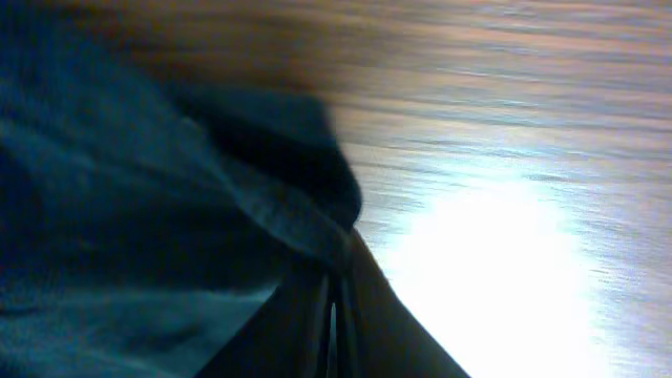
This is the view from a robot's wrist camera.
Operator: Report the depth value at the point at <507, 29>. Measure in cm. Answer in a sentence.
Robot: The point at <507, 29> is at a depth of 8.0 cm.
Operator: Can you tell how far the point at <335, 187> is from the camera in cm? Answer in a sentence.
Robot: In this image, the depth of the point at <335, 187> is roughly 9.6 cm.
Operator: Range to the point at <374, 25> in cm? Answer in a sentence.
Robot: The distance between the camera and the point at <374, 25> comes out to 8.1 cm.
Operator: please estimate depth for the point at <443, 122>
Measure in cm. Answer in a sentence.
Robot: Relative to the camera, the point at <443, 122> sits at a depth of 8.9 cm.
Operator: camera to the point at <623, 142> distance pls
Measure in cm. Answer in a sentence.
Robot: Measured from the camera, the point at <623, 142> is 9.0 cm away.
